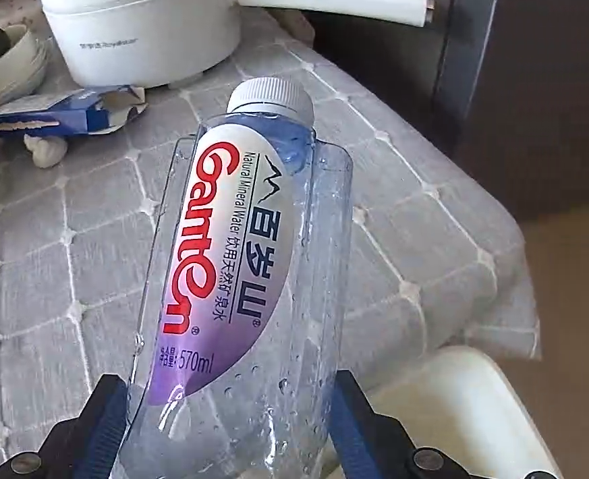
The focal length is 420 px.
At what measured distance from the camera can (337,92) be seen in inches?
16.17

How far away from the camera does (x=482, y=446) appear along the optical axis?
1.011 feet

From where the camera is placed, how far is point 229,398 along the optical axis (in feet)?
0.316

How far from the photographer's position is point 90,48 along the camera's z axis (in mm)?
357

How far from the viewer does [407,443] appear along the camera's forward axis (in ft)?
0.277

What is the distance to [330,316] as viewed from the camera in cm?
11.6

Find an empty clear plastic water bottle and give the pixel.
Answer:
(239, 287)

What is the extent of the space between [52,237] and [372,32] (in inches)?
22.24

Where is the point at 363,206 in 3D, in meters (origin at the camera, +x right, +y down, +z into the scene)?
(0.053, -0.026, 0.313)

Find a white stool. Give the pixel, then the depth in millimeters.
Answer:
(447, 428), 334 millimeters

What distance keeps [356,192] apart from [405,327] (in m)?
0.115

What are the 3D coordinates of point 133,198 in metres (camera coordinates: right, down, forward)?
(-0.130, -0.035, 0.321)

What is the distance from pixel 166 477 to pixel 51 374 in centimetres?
18.7

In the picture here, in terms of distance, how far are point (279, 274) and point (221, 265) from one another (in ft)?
0.052

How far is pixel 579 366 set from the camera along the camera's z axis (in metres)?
0.560

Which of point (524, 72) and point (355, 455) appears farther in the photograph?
point (524, 72)

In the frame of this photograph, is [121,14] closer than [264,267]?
No

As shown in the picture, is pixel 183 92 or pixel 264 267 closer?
pixel 264 267

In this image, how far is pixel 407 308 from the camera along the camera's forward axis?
260mm
